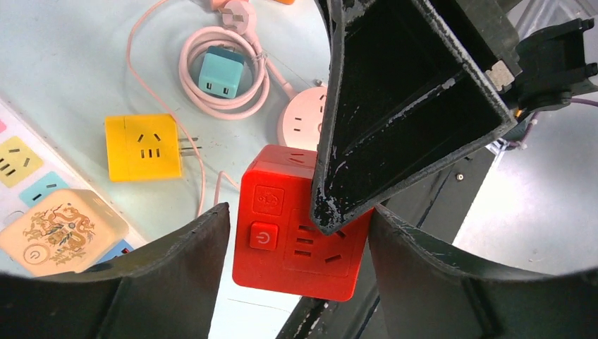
In a depth visualization where nearer surfaces are drawn brighter, which would appear brighter, the power button at (261, 236) or the teal adapter?
(1) the teal adapter
(2) the power button
(2)
With x increasing toward the image's left edge, which of the teal adapter or the beige cube at (60, 230) has the larger x?
(1) the beige cube
(2) the teal adapter
(1)
Nudge the teal adapter a little leftward in the picture: are the beige cube at (60, 230) and the teal adapter then further apart or closer together?
(1) closer together
(2) further apart
(1)
Which would be the incorrect pick if the instruction was 'take the one on the left in this view', the power button at (261, 236) or the yellow cube at (142, 147)?
(1) the yellow cube
(2) the power button
(2)
Sliding the yellow cube at (142, 147) straight sideways in the image until it meets the power button at (261, 236), which direction would it travel: right or left?
(1) right
(2) left
(1)
Would a negative result for the width of the teal adapter minus the width of the power button at (261, 236) indicate a calculation mistake?
(1) no
(2) yes
(2)
